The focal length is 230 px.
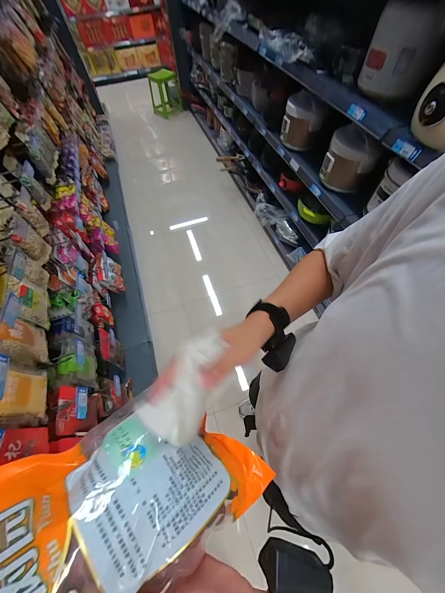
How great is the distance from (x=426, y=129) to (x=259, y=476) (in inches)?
42.69

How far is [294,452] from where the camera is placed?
0.983ft

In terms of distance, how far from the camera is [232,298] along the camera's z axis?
2171mm

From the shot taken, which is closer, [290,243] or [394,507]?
[394,507]

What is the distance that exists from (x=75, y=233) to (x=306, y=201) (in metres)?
1.558

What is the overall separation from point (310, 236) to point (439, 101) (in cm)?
105.7

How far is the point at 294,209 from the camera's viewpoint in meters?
1.705

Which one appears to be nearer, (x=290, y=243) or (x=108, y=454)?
(x=108, y=454)

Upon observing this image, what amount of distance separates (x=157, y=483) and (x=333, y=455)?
7.12 inches

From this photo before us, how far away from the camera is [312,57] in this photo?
1.248 m

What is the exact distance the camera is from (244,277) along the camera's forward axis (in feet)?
6.650

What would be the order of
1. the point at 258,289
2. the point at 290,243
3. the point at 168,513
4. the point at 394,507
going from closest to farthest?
the point at 394,507, the point at 168,513, the point at 290,243, the point at 258,289

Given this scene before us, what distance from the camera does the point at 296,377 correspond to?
0.304 meters

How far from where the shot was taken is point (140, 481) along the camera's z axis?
21.9 cm

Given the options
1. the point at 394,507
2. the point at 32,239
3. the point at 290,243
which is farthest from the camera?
the point at 290,243

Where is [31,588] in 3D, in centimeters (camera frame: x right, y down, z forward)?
(-13.9, 21.2, 16.4)

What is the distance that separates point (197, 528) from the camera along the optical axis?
0.217 metres

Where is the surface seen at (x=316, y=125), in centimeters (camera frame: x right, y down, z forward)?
(61.8, -113.0, 148.9)

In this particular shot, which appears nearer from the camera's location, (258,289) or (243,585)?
(243,585)

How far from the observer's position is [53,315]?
3.301 feet

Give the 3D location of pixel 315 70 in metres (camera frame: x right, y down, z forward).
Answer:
(0.526, -1.274, 1.273)

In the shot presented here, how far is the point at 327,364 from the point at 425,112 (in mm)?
982

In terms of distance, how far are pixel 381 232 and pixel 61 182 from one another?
6.818ft
